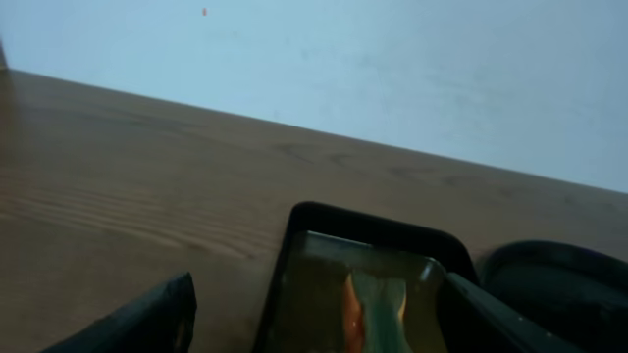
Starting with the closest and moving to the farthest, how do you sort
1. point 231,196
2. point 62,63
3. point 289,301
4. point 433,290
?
point 289,301
point 433,290
point 231,196
point 62,63

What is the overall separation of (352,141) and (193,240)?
1.207 feet

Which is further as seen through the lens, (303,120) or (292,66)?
(303,120)

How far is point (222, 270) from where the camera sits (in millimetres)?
294

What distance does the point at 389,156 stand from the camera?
1.902 ft

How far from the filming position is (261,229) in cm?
34.9

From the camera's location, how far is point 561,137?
60.2 cm

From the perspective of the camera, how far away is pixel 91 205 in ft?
1.071

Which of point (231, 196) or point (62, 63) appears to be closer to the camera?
point (231, 196)

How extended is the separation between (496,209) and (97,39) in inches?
27.79

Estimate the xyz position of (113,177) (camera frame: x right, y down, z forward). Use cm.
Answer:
(-23.9, 0.1, 37.1)

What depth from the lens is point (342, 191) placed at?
448 millimetres

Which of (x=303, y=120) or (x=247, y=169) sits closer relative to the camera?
(x=247, y=169)

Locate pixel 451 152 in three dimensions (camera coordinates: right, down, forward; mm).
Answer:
(264, -49, 623)

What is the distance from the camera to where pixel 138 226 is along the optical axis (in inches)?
12.47

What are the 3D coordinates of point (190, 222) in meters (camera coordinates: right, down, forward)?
(-0.134, 0.048, 0.337)

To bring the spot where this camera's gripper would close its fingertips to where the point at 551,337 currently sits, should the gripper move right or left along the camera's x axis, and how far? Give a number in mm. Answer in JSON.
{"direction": "right", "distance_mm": 45}

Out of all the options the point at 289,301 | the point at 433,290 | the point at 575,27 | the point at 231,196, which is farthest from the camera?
the point at 575,27

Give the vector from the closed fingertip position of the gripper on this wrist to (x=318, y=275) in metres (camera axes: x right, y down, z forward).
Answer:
(0.002, 0.060, 0.212)

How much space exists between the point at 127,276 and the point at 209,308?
0.253 feet

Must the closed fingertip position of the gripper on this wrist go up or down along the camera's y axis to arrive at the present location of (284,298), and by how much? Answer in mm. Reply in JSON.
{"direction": "down", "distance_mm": 72}

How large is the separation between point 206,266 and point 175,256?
0.031 m

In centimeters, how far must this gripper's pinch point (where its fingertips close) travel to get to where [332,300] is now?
20.6

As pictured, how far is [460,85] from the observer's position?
55.1cm

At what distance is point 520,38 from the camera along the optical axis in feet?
1.666

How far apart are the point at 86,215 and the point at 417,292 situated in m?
0.338

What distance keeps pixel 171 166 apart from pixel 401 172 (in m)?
0.354
